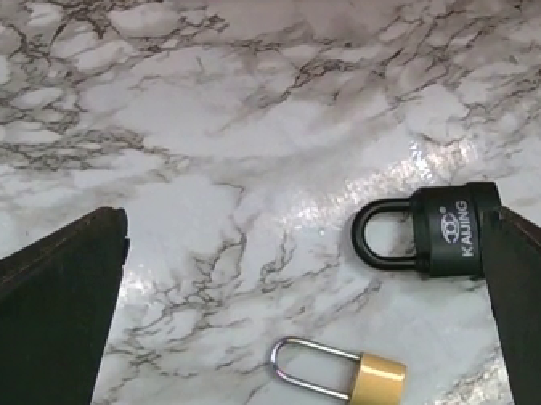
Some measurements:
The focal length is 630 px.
Q1. Trimming a strip off just one side edge, which side, right or left, would you crop to cut out the marble near (29, 94) but keep the small brass padlock near (376, 392)?
A1. left

Q2. Which is horizontally closer to the right edge of the image, the small brass padlock near (376, 392) or the marble near (29, 94)?
A2. the small brass padlock

Q3. If you rotated this photo by 180 degrees, would the marble near (29, 94) be the higher of the two, compared with the small brass padlock near (376, 392)?
A3. no

Q4. Reading the picture downward from its upper edge, which comes last, the marble near (29, 94) or the small brass padlock near (376, 392)?
A4. the small brass padlock

